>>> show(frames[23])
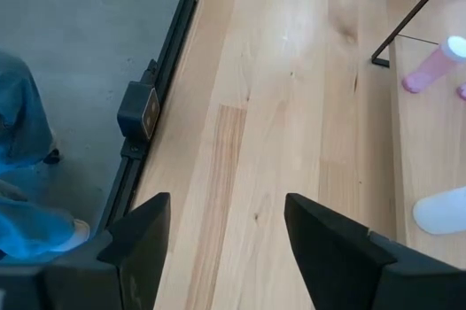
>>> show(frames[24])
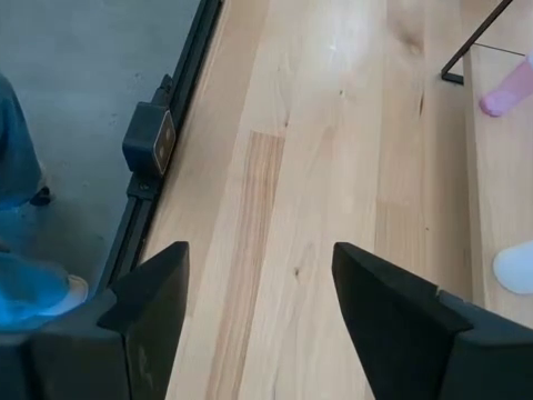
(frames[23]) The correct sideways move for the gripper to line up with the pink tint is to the right.
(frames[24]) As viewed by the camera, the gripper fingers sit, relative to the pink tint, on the left.
